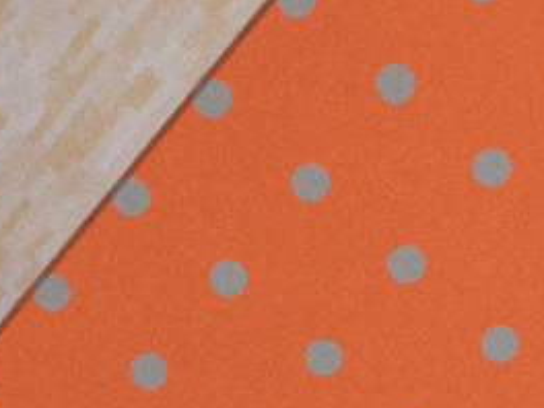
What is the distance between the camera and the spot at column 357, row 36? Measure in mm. I'd say 238 mm.
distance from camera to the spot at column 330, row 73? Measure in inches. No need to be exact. About 9 in.
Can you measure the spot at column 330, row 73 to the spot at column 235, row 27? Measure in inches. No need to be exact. Roughly 37 in.
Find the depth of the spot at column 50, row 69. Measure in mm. Maybe 1165 mm.
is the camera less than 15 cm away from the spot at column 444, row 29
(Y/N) N
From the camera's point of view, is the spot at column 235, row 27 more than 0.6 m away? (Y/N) Y
